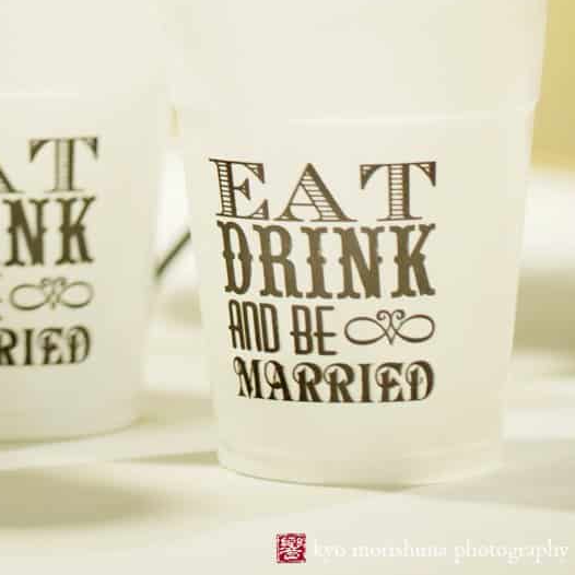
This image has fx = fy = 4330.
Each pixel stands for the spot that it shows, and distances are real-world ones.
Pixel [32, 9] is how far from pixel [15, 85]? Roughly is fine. 18 millimetres
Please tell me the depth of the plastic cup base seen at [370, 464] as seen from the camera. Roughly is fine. 940 millimetres
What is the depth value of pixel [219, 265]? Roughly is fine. 952 millimetres
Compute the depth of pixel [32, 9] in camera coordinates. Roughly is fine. 984 millimetres
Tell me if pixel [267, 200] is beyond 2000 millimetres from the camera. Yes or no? no
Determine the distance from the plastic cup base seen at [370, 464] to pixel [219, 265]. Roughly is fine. 54 millimetres
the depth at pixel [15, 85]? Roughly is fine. 988 millimetres
